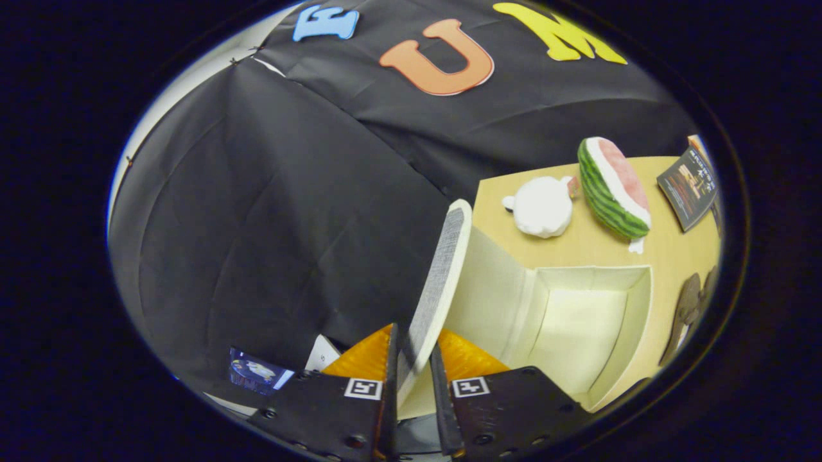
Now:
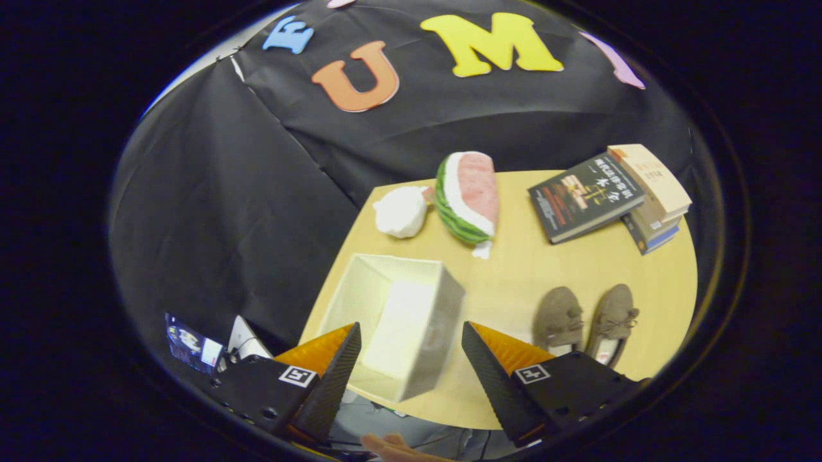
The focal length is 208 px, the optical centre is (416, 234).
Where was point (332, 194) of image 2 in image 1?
[427, 191]
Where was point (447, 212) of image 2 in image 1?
[612, 206]
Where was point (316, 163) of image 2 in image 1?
[403, 158]
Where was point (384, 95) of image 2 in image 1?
[480, 75]
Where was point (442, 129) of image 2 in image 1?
[551, 114]
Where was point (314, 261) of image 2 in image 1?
[412, 269]
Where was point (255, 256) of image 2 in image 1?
[342, 272]
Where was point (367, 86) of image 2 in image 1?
[455, 66]
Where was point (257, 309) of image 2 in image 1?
[342, 326]
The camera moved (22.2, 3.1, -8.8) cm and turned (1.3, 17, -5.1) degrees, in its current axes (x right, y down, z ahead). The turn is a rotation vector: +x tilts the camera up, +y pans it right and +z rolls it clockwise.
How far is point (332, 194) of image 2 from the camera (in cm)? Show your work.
In image 1: (427, 191)
Lens distortion: too large to triangulate
Depth ≈ 99.4 cm
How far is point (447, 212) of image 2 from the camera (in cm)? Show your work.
In image 1: (612, 206)
Lens distortion: too large to triangulate
Depth ≈ 44.9 cm
